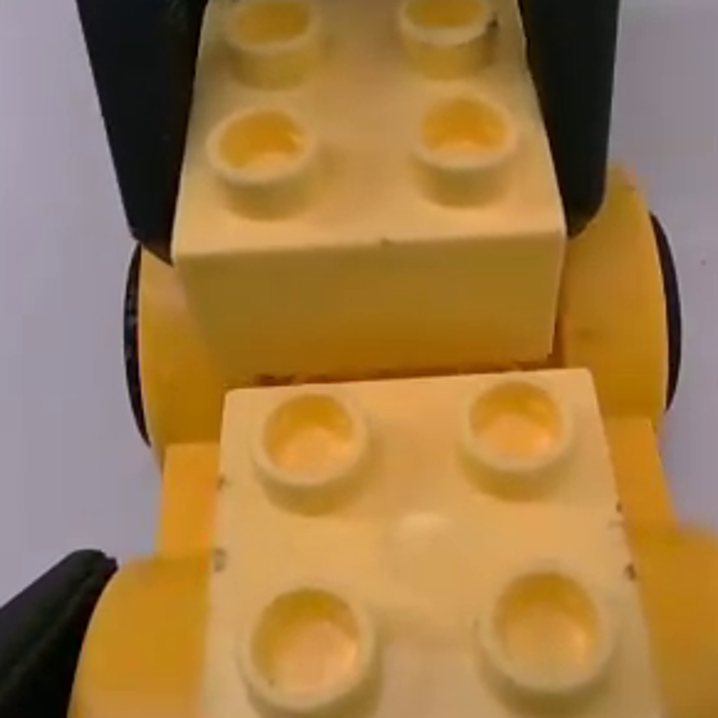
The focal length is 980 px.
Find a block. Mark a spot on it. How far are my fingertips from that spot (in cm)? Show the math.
Where the fingertips would meet: pixel (428, 602), depth ≈ 9.5 cm
Block: pixel (372, 229), depth ≈ 8.2 cm
Forward = object depth - fingertip depth = 8.2 - 9.5 = -1.3 cm
Right of the fingertips ≈ -0.5 cm
Down from the fingertips ≈ -3.6 cm
Total distance = sqrt(forward^2 + right^2 + down^2) = sqrt((-1.3)^2 + (-0.5)^2 + (-3.6)^2) = 3.9 cm
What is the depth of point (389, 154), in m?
0.09
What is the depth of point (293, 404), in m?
0.08
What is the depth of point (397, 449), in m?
0.08
